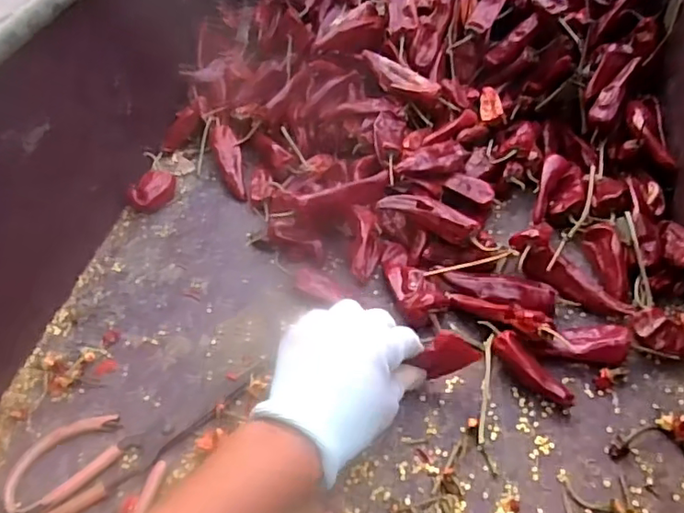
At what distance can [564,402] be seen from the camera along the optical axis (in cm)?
41.5

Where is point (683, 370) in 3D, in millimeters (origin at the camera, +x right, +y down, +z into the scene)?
(253, 85, 431)

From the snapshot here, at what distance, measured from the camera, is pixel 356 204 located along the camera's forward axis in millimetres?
526

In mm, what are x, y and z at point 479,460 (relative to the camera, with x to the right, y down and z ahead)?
(95, 140, 401)

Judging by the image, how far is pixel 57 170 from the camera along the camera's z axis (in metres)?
0.51

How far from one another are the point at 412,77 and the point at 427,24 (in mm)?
74

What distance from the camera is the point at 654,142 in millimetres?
528

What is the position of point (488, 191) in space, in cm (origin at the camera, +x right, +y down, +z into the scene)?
(13.7, -6.1, 54.4)

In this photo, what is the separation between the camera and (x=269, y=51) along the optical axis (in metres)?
0.71

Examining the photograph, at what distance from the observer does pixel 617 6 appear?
2.005 ft

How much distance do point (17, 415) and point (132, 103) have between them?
12.83 inches

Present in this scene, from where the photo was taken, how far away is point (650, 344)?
0.43 meters

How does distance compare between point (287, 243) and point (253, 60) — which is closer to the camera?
point (287, 243)

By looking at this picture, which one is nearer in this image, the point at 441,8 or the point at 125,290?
the point at 125,290

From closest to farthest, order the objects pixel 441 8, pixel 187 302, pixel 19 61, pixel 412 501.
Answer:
1. pixel 412 501
2. pixel 19 61
3. pixel 187 302
4. pixel 441 8

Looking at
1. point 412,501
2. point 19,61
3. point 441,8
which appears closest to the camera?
point 412,501

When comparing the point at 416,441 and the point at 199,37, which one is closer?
the point at 416,441

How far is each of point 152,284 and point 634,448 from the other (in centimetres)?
41.7

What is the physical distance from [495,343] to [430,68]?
338mm

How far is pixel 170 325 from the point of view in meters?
0.51

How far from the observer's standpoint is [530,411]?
425 millimetres

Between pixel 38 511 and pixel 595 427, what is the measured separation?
39.1 cm

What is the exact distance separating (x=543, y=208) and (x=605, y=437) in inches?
8.54
